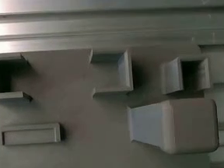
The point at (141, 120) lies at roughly 0.24 m from the camera.
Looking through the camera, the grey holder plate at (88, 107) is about 0.30 m away.
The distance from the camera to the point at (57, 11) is 0.31 m.
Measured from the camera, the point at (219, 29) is 0.33 m away.
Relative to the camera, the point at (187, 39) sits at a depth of 0.32 m.
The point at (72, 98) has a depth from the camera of 0.30 m.
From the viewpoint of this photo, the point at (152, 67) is 0.31 m away.
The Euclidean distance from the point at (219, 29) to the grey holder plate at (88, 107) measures 0.16 m.
